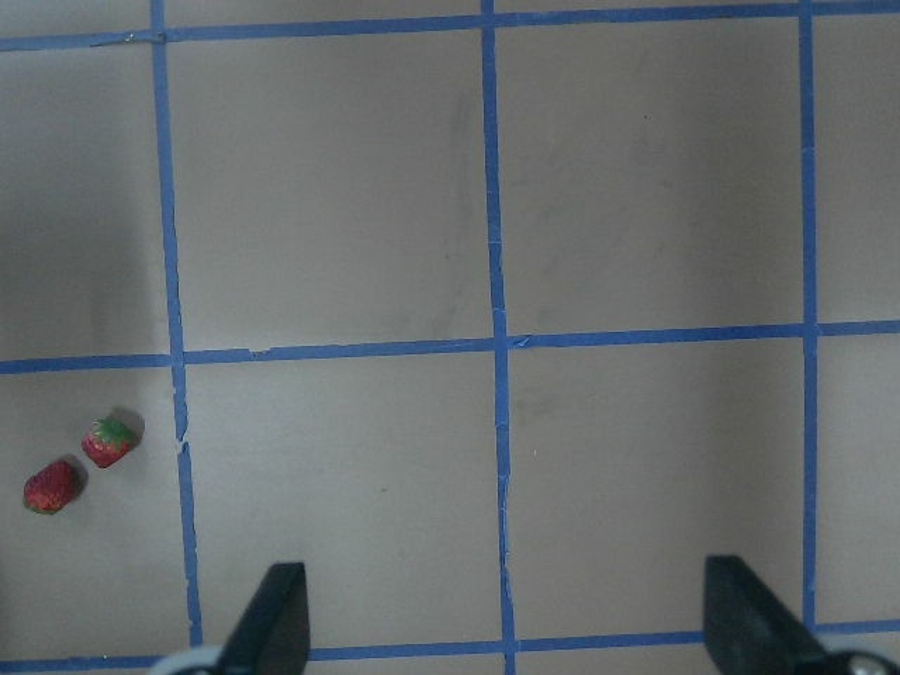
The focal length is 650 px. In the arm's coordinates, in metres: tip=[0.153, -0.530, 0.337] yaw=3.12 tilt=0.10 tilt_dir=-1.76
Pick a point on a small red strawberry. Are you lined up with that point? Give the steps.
Small red strawberry: at (51, 488)
Going straight down, the gripper lands at: (465, 413)
Error right in the picture ≈ -0.302 m
Error up in the picture ≈ -0.046 m
Picture right, in the arm's axes = (cos(yaw), sin(yaw)) = (cos(3.12), sin(3.12)) = (-1.000, 0.022)
Picture up, in the arm's axes = (-sin(yaw), cos(yaw)) = (-0.022, -1.000)
Move = error right * picture right + error up * picture up = -0.302 * (-1.000, 0.022) + (-0.046) * (-0.022, -1.000) = (0.303, 0.039) m
Goal = tip + move = (0.153, -0.530) + (0.303, 0.039) = (0.456, -0.491) m
Length of the move = sqrt(0.303^2 + 0.039^2) = 0.305 m
Lined up (within 0.02 m)? 0.305 >= 0.02, so no
